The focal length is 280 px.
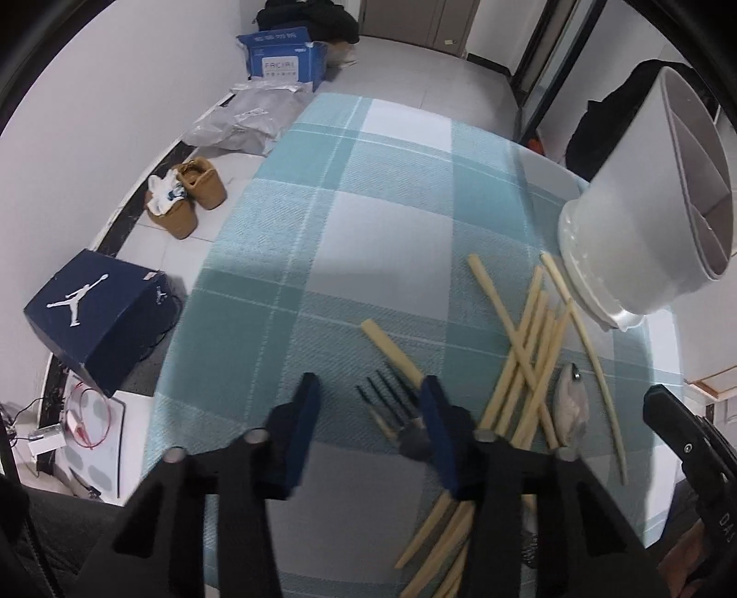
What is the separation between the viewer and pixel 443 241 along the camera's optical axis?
0.531 feet

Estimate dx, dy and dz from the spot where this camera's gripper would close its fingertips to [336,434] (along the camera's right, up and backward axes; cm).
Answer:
(-1.4, -1.9, 1.1)

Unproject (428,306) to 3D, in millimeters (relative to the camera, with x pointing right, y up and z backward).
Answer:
(32, 4, -146)

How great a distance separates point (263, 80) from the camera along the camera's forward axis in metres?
0.78

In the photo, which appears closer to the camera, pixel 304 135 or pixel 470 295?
pixel 470 295

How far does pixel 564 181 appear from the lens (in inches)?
8.23

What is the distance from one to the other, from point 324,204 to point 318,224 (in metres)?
0.02

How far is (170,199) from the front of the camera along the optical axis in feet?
1.68

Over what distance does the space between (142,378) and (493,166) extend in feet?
2.13

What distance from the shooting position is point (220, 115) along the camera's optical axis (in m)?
0.59

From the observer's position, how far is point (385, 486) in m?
0.11

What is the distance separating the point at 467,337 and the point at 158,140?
960 millimetres

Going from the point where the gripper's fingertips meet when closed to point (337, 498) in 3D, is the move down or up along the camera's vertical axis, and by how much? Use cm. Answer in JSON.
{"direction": "down", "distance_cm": 4.9}

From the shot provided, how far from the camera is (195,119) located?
0.66 metres

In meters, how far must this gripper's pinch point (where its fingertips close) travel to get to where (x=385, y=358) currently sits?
0.02

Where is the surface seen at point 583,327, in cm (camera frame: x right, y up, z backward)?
(14.6, -0.9, -15.1)

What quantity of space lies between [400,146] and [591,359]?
0.21 metres

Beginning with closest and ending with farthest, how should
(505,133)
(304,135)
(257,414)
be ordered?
(257,414) → (304,135) → (505,133)

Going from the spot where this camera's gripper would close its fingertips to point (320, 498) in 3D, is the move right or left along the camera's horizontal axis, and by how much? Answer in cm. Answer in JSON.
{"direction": "left", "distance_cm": 2.1}

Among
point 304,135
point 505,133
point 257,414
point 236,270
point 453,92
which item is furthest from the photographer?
point 453,92

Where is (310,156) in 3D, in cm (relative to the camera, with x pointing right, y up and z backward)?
(-4.0, 11.1, -17.5)

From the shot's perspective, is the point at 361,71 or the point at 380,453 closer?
the point at 380,453

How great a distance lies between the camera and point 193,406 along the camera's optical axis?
113 mm

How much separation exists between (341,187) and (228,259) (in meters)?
0.08

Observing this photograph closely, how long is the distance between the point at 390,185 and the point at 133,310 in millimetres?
476

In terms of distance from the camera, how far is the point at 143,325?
40.5 centimetres

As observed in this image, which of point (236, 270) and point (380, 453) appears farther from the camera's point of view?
point (236, 270)
